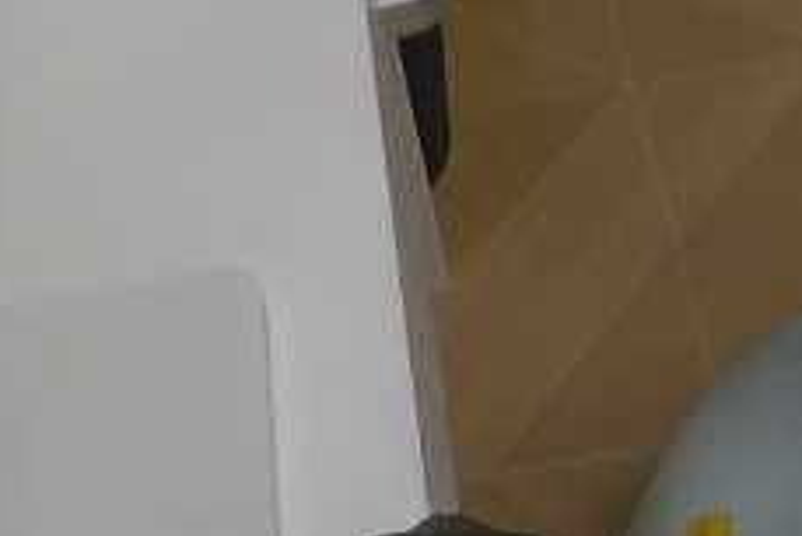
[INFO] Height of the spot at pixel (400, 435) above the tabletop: 0 millimetres
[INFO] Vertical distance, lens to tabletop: 276 millimetres
